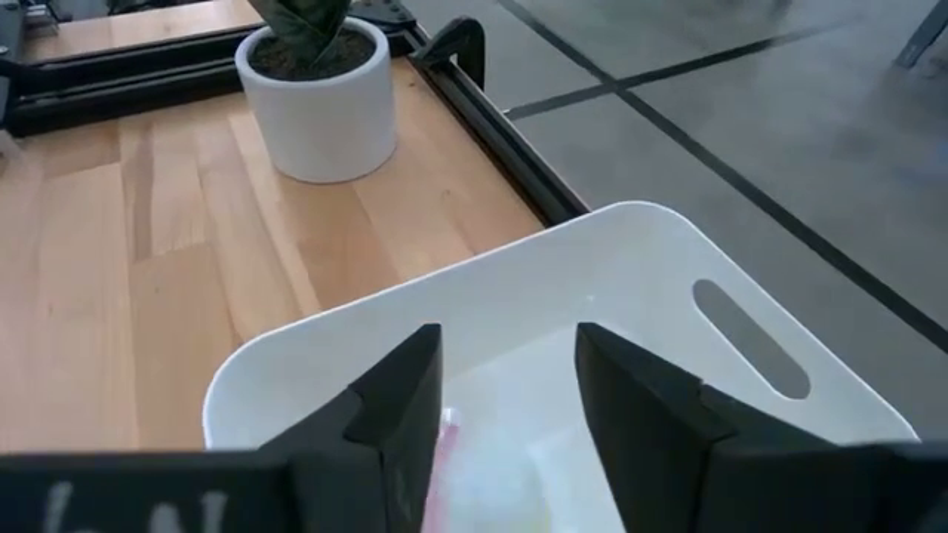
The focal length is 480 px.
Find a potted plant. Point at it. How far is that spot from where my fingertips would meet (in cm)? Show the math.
Where the fingertips would meet: pixel (518, 346), depth ≈ 10.9 cm
Potted plant: pixel (314, 67), depth ≈ 29.7 cm
Forward = object depth − fingertip depth = 29.7 − 10.9 = 18.8 cm
Right of the fingertips ≈ -10.8 cm
Down from the fingertips ≈ -14.1 cm
Distance = √(forward² + right² + down²) = √(18.8² + (-10.8)² + (-14.1)²) = 25.9 cm
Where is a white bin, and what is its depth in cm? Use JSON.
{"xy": [608, 271], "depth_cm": 21.9}
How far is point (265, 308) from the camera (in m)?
0.265
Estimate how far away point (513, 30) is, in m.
2.219
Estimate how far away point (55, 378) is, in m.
0.237
